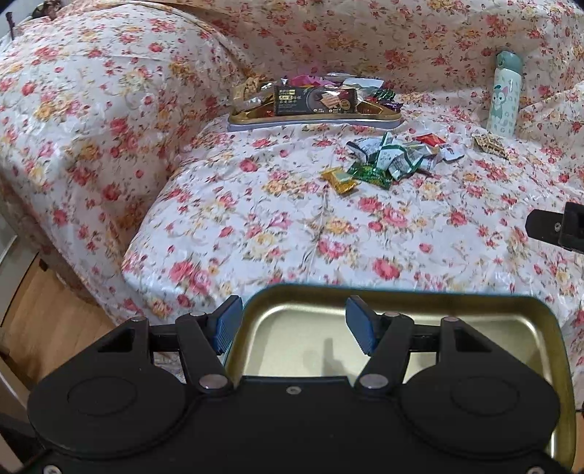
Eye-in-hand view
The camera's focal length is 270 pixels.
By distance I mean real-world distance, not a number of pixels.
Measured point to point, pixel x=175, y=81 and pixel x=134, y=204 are 21 cm apart.
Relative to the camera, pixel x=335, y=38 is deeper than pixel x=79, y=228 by 18 cm.
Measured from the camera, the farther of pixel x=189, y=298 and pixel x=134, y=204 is pixel x=134, y=204.
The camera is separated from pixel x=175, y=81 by 36 cm.
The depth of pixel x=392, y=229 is 28 cm.
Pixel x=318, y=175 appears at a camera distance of 35 cm.
